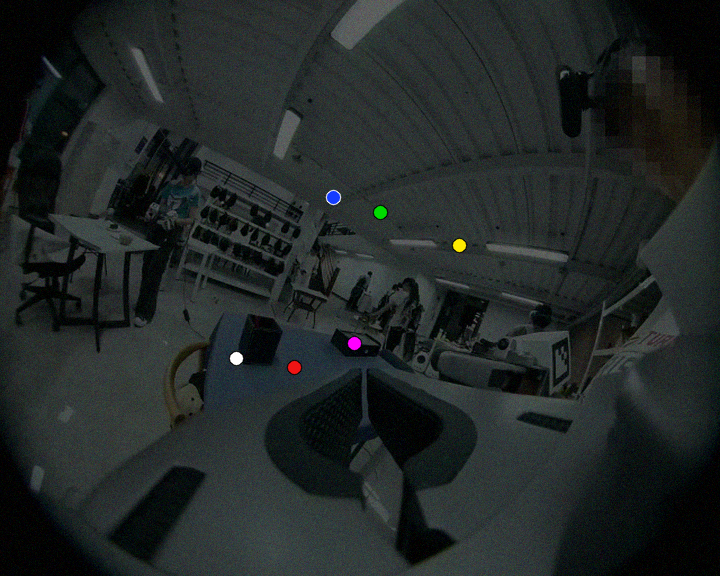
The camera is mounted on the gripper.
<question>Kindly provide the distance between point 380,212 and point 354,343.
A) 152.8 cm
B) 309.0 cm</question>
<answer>B</answer>
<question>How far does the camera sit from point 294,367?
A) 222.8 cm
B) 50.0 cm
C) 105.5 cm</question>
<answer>B</answer>
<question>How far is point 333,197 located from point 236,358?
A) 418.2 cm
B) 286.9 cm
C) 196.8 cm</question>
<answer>A</answer>
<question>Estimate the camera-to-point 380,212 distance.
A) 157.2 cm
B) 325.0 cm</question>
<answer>B</answer>
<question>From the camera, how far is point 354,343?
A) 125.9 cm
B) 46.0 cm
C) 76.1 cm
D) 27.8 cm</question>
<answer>C</answer>
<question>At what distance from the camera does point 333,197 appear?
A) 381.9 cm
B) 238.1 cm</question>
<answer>A</answer>
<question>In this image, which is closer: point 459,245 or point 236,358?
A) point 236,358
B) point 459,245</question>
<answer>A</answer>
